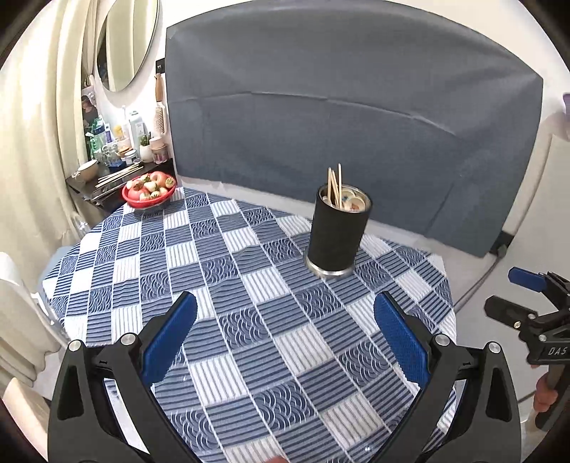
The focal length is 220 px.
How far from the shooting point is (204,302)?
1.261ft

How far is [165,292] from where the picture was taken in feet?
1.289

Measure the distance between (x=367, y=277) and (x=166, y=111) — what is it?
2.614 ft

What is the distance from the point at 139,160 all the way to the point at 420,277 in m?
1.012

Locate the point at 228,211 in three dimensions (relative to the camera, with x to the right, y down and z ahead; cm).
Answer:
(-17.0, -6.5, 64.8)

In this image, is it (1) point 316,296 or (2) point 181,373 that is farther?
(1) point 316,296

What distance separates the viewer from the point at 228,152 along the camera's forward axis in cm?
63.3

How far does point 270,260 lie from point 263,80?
457mm

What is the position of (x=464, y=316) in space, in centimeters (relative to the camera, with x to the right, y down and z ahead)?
(37.6, 17.5, 32.4)

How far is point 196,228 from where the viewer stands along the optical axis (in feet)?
1.903

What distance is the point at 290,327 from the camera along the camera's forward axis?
344 millimetres

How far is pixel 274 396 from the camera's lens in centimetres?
24.7

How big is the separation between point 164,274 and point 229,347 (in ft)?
0.769

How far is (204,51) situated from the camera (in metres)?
0.447

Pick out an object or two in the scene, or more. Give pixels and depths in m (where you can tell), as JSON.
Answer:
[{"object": "grey-blue panel", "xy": [338, 106], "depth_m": 0.467}, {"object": "black cylindrical utensil holder", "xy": [337, 232]}, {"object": "blue-and-white chequered tablecloth", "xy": [246, 285], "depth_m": 0.420}, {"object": "dark side shelf", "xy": [89, 187]}]

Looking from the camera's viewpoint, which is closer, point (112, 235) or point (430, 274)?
point (430, 274)

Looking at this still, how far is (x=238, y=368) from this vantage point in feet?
0.931
